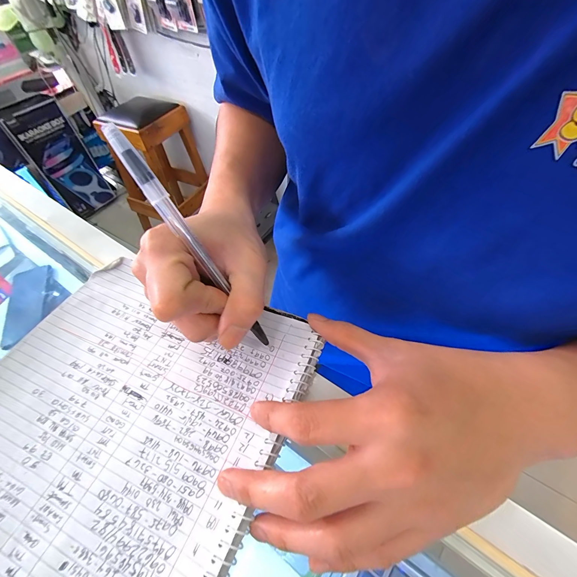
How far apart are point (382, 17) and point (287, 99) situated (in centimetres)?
7.3

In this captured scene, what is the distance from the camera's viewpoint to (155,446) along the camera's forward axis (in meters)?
0.18

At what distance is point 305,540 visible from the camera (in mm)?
135

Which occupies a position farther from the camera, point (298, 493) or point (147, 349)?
point (147, 349)

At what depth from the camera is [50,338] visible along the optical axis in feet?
0.73

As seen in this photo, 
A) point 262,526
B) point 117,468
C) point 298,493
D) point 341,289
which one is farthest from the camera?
point 341,289

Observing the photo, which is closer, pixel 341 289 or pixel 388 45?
pixel 388 45

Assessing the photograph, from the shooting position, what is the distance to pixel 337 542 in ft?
0.43

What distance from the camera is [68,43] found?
146.2 centimetres

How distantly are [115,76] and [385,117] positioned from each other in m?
1.81

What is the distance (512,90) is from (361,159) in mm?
80

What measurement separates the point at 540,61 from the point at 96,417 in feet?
0.95

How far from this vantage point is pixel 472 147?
148mm

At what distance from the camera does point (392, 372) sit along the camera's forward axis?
16.2cm

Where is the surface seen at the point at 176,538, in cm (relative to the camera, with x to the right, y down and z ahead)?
(-5.8, 12.9, 15.5)

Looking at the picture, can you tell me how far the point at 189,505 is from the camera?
163 mm

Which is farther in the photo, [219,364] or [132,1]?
[132,1]

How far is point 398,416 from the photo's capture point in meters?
0.13

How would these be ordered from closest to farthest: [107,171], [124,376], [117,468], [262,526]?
[262,526]
[117,468]
[124,376]
[107,171]

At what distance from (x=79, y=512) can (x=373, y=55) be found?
11.26 inches

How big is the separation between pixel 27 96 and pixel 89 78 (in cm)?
32.7

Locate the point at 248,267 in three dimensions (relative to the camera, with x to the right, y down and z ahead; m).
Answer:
(-0.025, -0.013, 0.187)

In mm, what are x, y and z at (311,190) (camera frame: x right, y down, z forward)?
(19, -79, 242)
